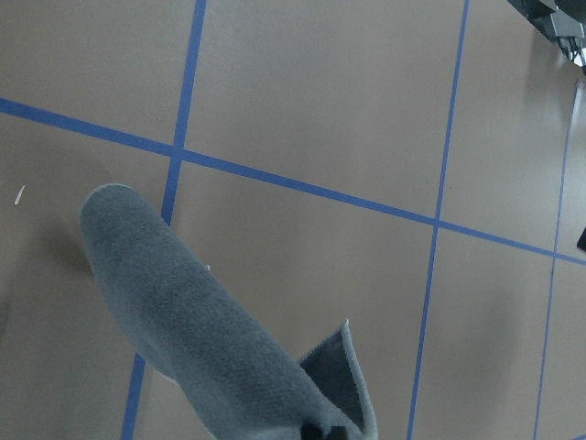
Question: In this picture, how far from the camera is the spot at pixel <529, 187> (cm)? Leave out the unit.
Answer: 78.3

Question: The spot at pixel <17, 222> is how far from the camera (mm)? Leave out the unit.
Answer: 314

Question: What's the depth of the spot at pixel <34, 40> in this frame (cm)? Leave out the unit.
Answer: 31.5

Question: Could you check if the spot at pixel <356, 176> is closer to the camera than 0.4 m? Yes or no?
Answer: no

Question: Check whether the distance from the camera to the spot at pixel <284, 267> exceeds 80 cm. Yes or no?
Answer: no

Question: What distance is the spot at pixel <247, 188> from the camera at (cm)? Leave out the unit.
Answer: 42.8

